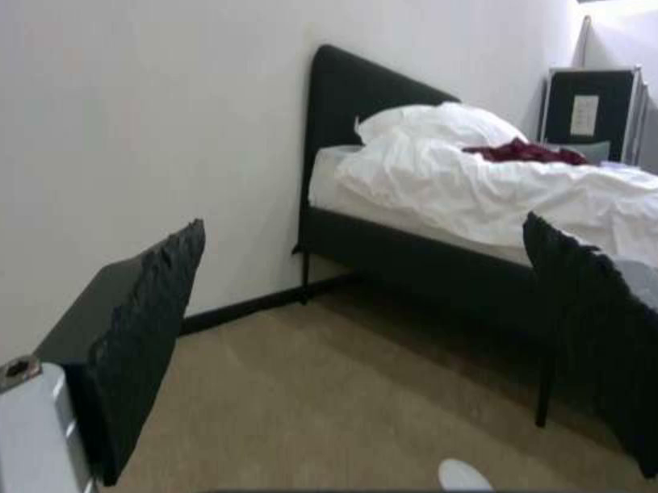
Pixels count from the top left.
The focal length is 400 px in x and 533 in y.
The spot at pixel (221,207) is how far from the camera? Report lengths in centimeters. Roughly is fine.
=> 134cm.
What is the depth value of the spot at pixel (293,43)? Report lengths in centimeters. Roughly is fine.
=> 145cm.
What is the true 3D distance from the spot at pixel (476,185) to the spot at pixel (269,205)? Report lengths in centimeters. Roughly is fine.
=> 75cm.
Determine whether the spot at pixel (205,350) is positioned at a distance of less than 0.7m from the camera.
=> No.
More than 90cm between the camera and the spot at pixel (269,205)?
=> Yes.
